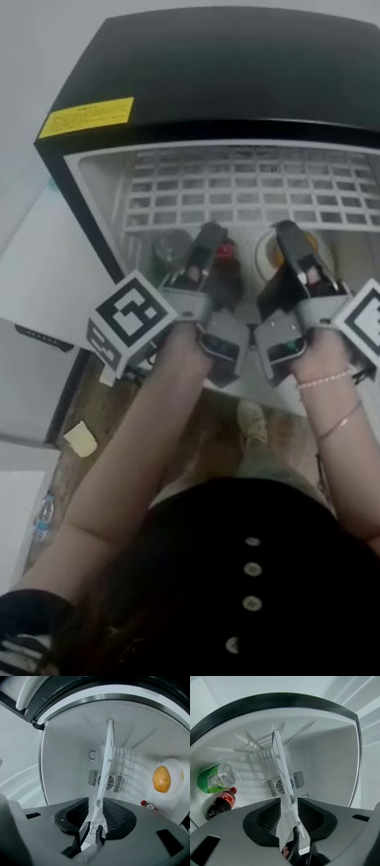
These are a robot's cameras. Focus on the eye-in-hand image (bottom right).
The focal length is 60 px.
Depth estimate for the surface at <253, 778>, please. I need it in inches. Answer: It's about 10.3 inches away.
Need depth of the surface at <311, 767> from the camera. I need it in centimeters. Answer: Looks like 26.5 centimeters.
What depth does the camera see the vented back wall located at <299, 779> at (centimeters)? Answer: 29.3 centimeters, roughly.
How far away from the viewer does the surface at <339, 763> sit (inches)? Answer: Roughly 5.3 inches.
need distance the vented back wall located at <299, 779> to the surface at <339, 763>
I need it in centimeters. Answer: That's roughly 18.5 centimeters.
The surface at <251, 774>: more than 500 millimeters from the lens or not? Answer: no
